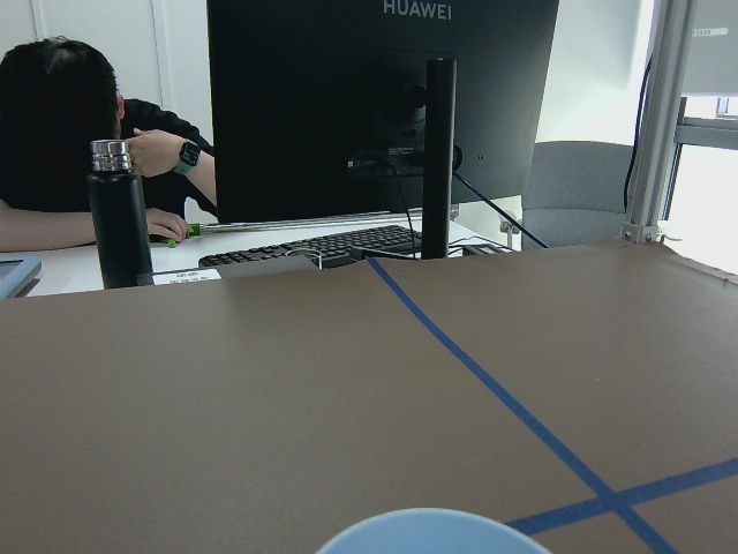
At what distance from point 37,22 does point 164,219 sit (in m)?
1.478

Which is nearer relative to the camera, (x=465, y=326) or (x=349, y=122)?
(x=465, y=326)

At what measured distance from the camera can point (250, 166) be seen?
0.664 m

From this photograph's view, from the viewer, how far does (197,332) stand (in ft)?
1.482

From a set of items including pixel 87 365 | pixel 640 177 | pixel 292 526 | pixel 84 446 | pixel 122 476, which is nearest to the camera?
pixel 292 526

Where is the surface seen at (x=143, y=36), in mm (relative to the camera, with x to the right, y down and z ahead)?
(-885, -936, 2083)

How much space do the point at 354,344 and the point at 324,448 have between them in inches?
5.27

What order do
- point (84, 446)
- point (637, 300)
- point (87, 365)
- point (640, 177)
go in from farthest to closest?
point (640, 177) → point (637, 300) → point (87, 365) → point (84, 446)

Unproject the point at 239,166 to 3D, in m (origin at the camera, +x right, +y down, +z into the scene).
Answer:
(-0.161, -0.134, 0.657)

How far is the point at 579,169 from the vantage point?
1.879m

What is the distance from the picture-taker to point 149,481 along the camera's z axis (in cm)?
28.1

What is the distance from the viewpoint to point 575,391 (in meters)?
0.370

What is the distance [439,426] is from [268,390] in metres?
0.120

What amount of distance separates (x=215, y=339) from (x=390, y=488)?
219mm

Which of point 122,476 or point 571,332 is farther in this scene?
point 571,332

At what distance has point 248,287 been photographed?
1.815 ft

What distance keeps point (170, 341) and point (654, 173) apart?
0.614m

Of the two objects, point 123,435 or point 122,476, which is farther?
point 123,435

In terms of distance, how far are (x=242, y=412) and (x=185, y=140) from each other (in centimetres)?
94.4

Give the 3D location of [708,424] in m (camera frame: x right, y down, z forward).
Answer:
(0.215, 0.094, 0.336)

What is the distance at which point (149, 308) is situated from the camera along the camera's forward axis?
0.498 metres

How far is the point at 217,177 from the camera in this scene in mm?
652

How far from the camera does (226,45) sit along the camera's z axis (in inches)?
23.76
